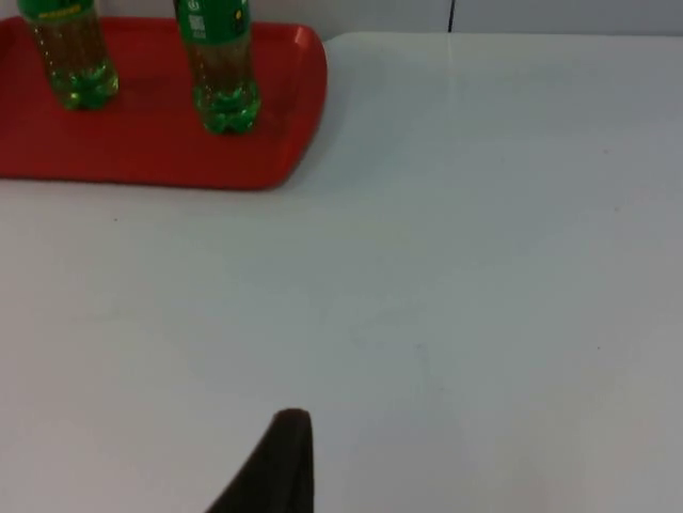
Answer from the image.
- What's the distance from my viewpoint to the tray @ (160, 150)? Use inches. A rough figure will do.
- around 24 inches
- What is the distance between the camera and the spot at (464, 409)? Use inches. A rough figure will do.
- around 17 inches
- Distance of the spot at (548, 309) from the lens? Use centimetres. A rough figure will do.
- around 48 centimetres
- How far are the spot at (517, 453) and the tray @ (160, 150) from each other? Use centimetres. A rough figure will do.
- around 40 centimetres
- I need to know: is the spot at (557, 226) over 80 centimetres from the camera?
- no
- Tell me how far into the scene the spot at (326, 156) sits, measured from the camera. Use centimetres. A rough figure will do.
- around 60 centimetres
